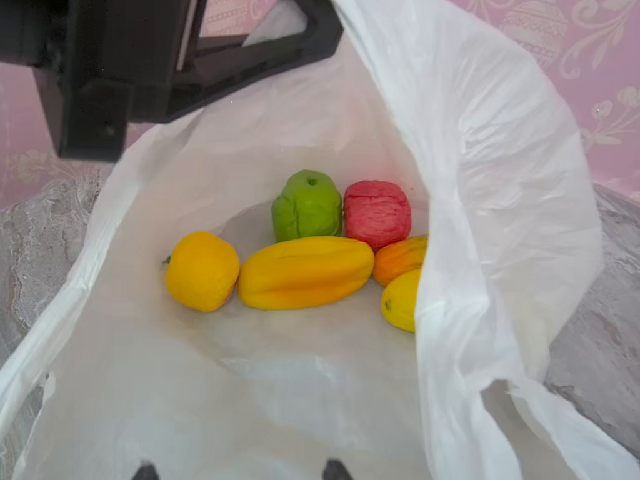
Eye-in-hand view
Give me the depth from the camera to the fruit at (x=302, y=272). 37.4cm
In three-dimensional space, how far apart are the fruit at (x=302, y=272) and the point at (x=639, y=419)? 26.8cm
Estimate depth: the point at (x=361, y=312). 40.5cm
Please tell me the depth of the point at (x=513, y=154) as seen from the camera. 22.2cm
